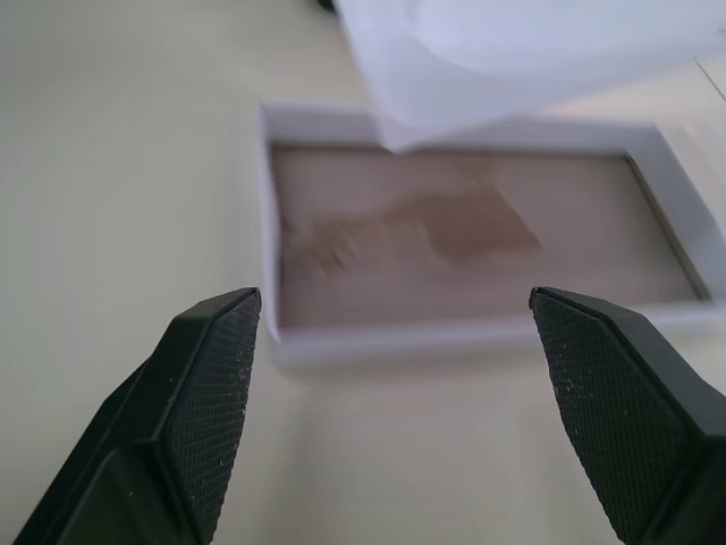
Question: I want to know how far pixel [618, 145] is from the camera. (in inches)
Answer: 8.6

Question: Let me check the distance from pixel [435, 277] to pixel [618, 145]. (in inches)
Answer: 5.2

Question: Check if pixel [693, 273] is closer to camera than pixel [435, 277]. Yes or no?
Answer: No.

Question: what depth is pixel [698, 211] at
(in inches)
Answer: 8.1

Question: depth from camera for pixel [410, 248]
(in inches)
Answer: 6.6

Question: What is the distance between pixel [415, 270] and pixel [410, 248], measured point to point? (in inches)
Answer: 0.4

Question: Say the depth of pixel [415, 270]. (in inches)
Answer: 6.4

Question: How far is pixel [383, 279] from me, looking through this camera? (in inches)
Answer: 6.3

